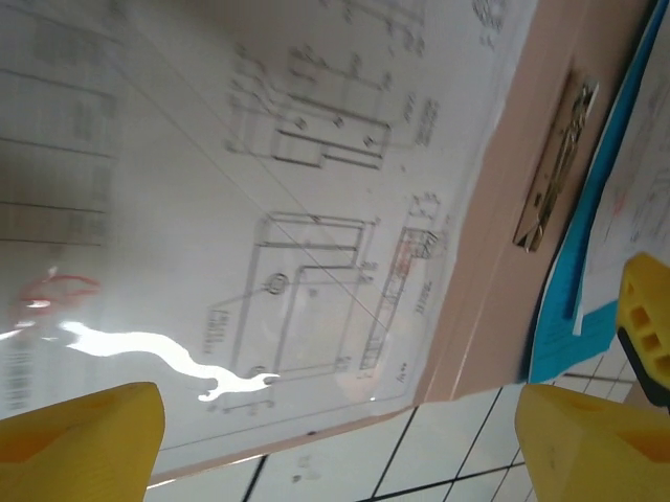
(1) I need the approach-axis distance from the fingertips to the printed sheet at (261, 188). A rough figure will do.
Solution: approx. 0.06 meters
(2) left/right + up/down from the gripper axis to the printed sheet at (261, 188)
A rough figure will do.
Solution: 0.03 meters left / 0.03 meters up
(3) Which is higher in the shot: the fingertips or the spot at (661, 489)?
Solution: the fingertips
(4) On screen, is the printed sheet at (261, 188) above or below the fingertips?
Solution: above
